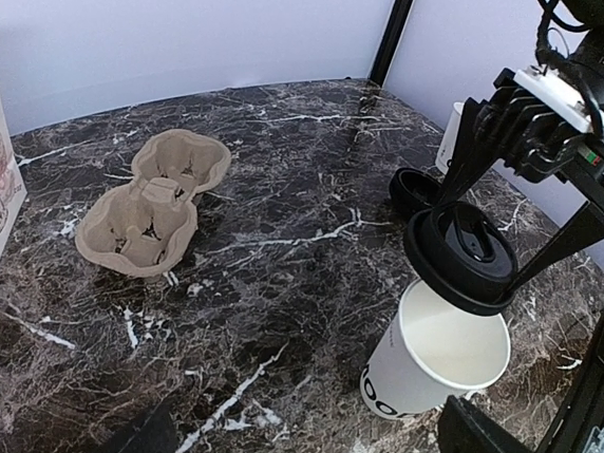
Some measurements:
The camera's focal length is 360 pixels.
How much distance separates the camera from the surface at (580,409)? 11.7 inches.
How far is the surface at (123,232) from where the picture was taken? 13.1 inches.
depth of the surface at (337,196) 18.3 inches.
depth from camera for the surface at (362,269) 15.1 inches.
